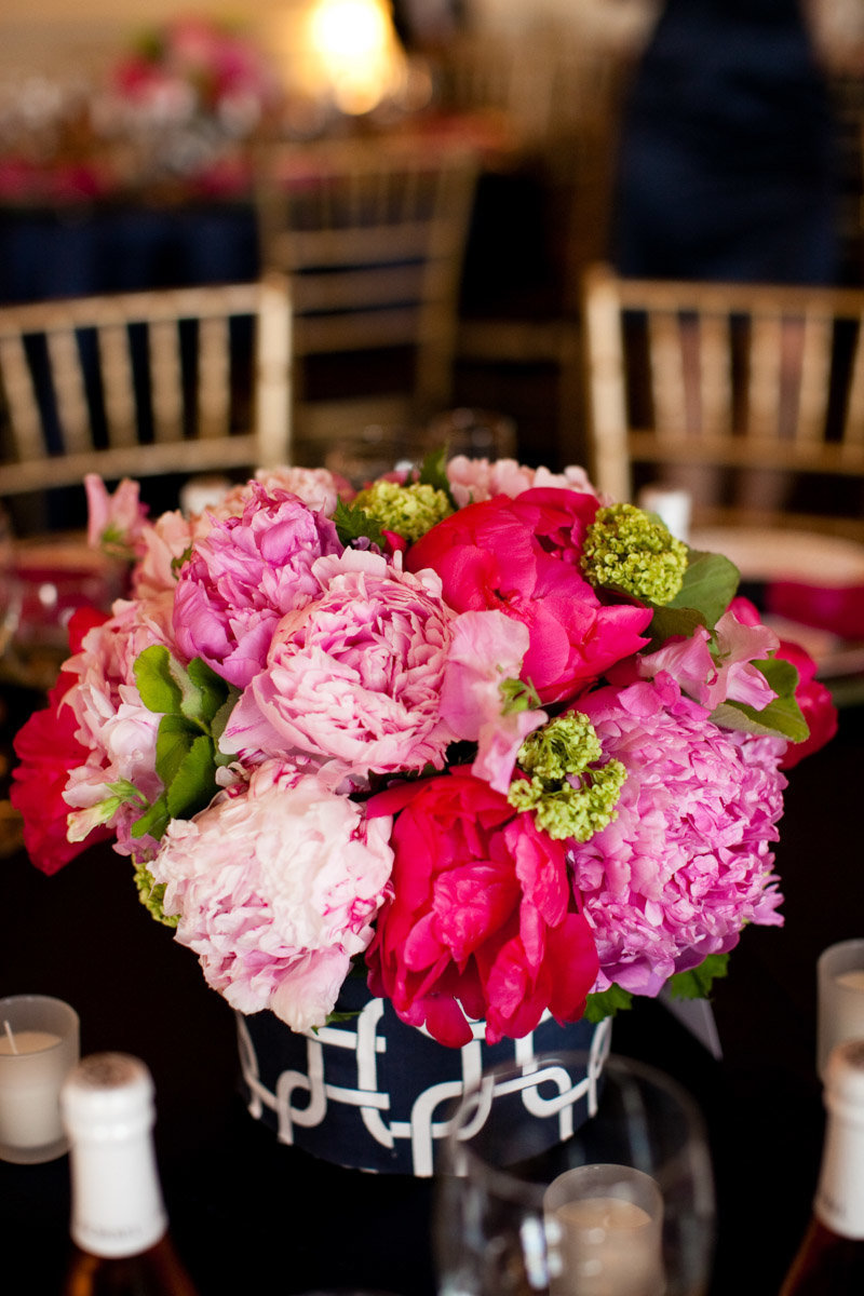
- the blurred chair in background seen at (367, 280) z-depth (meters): 3.514
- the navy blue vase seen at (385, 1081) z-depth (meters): 0.896
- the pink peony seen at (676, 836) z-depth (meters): 0.831
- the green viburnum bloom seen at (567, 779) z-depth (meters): 0.813
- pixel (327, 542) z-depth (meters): 0.864
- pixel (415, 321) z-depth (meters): 3.632
